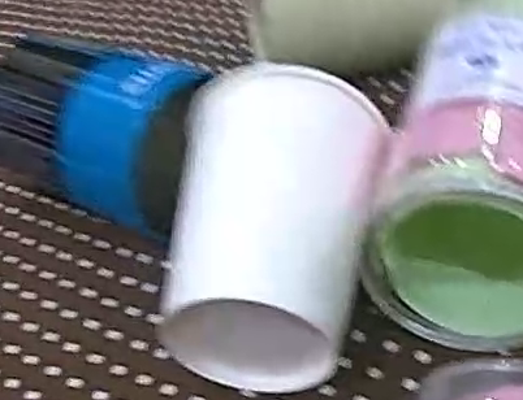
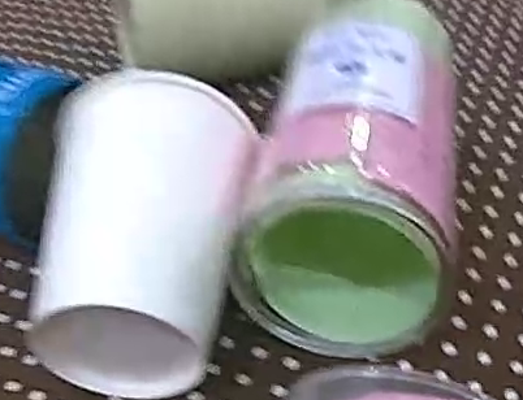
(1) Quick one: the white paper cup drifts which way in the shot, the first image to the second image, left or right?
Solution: left
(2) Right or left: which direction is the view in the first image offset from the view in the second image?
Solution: left
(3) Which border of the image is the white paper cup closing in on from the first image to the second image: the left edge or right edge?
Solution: left edge
